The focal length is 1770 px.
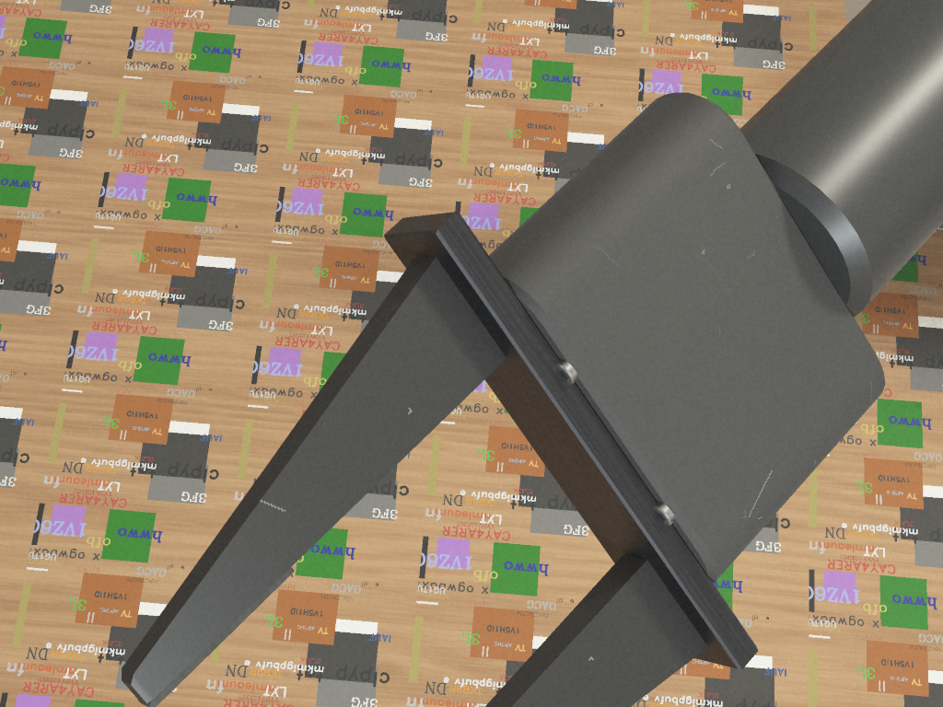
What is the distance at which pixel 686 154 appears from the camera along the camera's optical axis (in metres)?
0.325

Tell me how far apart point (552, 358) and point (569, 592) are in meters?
1.143

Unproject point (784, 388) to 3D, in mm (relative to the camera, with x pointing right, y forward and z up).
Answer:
(59, 336, -7)

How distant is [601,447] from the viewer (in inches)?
12.52

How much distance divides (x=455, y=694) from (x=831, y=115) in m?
1.107

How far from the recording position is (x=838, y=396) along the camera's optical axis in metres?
0.343

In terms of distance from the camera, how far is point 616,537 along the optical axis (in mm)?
333

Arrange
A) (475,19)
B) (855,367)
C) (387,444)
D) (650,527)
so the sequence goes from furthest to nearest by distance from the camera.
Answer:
(475,19) → (855,367) → (650,527) → (387,444)

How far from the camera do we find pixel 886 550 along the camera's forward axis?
4.788 ft

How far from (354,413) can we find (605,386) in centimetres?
4.7

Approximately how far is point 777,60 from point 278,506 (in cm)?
143.7

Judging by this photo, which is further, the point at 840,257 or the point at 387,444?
the point at 840,257

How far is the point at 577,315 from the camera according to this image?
31.2cm

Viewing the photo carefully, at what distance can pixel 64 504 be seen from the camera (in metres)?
1.458

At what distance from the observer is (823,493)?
147.9 cm

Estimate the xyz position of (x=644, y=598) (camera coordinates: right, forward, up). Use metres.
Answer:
(0.032, 0.330, -0.046)

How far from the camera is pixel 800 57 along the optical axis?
166.3 centimetres

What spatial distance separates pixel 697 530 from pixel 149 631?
0.336ft

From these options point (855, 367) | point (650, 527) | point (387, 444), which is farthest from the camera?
point (855, 367)

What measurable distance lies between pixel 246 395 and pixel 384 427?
1.215 m

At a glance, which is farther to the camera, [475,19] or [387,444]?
[475,19]

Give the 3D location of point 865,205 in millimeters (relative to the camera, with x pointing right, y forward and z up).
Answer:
(74, 335, 28)

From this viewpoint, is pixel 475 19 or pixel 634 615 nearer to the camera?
pixel 634 615
